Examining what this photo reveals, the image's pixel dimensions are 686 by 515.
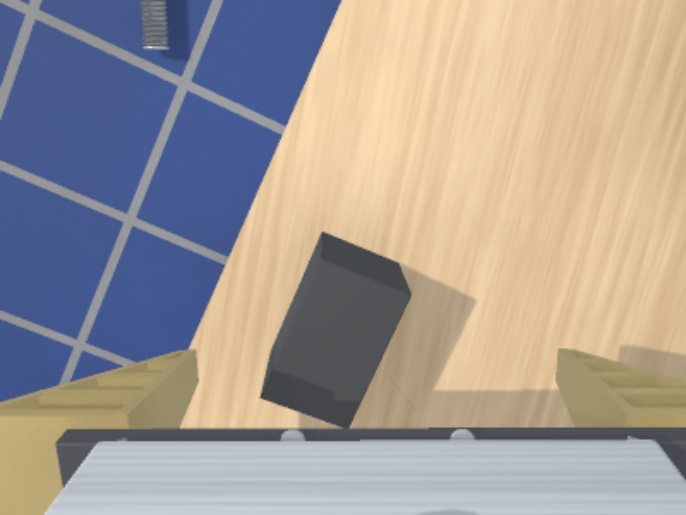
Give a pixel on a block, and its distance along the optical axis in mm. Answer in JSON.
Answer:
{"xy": [335, 332], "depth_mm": 188}

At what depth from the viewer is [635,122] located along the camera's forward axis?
0.211m

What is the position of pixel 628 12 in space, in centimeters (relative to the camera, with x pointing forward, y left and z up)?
(20.1, -9.6, 8.2)

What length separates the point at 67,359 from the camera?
228 millimetres

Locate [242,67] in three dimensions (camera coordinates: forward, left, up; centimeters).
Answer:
(20.3, 3.2, 6.2)

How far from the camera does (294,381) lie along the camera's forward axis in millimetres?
191

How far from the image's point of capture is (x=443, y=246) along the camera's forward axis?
220mm

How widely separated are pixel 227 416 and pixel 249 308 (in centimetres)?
4.3

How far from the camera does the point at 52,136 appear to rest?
0.208m

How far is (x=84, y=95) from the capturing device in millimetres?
205

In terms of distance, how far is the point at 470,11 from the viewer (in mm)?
200

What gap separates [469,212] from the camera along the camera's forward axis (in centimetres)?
21.7

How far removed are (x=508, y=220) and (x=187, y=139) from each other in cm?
11.4
